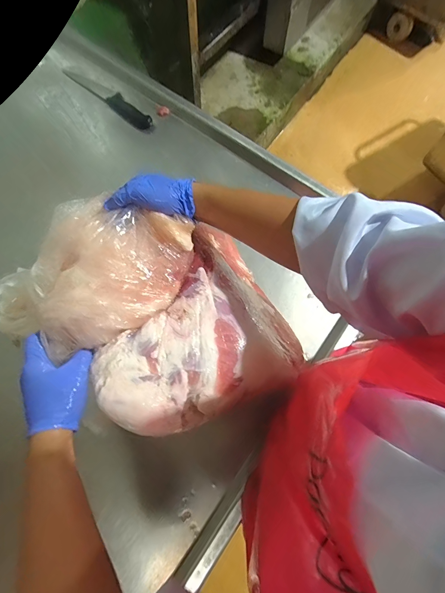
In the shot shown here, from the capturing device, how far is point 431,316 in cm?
24.6

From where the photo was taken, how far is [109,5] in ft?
3.716

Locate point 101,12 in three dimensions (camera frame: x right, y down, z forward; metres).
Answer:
(-0.463, -1.090, 1.145)

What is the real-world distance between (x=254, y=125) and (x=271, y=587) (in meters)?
1.753

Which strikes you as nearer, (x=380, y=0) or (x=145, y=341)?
(x=145, y=341)

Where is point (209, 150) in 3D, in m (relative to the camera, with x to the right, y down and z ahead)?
(-0.033, -0.360, 0.736)

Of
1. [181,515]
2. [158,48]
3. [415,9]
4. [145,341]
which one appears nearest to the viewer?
[145,341]

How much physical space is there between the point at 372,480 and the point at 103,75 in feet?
3.329

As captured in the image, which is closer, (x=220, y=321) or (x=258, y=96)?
(x=220, y=321)

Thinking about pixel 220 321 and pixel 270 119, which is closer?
pixel 220 321

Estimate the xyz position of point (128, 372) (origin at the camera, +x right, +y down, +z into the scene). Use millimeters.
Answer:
(-114, 93, 363)

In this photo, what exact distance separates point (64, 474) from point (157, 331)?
181mm

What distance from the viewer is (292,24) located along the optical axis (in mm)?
1528

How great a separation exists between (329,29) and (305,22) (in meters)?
0.278

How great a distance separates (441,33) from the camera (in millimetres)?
1923

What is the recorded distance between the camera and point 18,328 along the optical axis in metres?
0.543

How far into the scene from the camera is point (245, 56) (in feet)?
5.425

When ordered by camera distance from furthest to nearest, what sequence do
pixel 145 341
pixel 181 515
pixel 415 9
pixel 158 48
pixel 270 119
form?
pixel 415 9
pixel 270 119
pixel 158 48
pixel 181 515
pixel 145 341

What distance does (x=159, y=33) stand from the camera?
1.203 m

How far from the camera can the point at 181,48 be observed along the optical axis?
1244 millimetres

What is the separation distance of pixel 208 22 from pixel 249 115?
1.388 ft

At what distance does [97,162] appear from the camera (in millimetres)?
754

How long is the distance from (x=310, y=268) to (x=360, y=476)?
0.672ft
